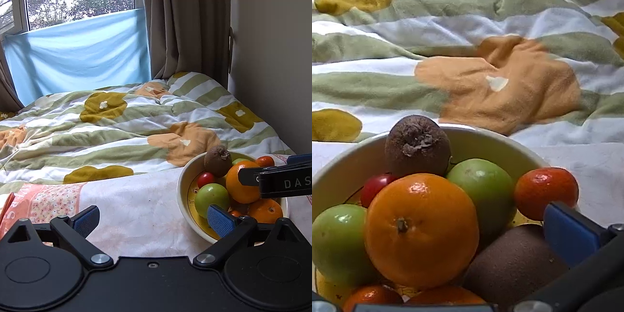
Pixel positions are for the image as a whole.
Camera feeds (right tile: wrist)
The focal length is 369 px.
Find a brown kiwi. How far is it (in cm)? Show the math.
Pixel: (417, 146)
Endpoints: (384, 148), (450, 144)
Apparent span = sqrt((450 - 384)**2 + (148 - 144)**2) = 66 px
Actual span ~ 4.4 cm
Distance = focal length * actual span / apparent span = 369 * 4.4 / 66 = 24.6 cm
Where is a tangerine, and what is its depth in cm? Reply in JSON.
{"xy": [546, 193], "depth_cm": 20.2}
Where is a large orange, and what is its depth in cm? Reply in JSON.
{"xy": [421, 230], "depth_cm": 16.9}
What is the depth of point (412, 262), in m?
0.169
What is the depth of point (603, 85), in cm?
56.8
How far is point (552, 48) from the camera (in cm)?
62.9
